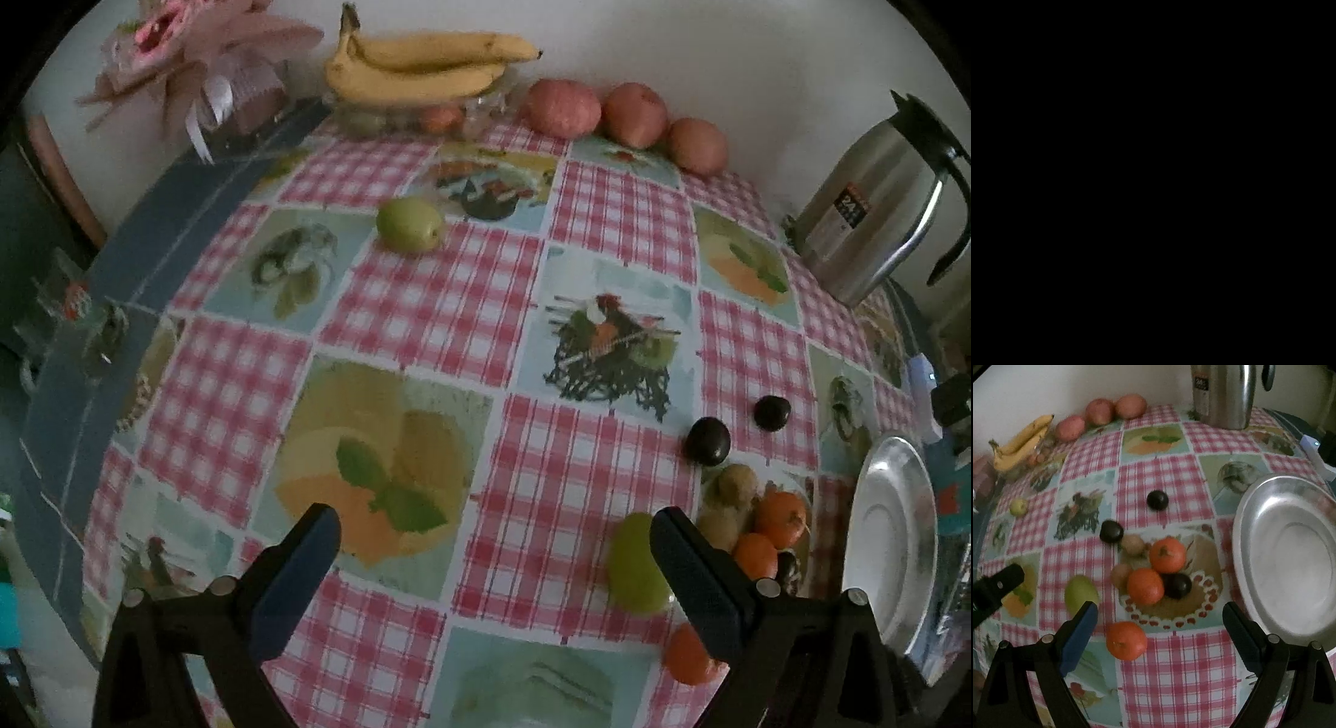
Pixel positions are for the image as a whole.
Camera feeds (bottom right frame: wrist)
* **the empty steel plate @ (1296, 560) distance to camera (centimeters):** 15.6
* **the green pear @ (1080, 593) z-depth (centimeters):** 15.6
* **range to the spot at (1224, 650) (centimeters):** 13.8
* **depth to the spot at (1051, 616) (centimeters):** 18.3
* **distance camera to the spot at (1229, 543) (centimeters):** 18.0
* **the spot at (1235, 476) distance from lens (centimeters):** 21.1
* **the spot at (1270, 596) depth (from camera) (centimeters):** 14.8
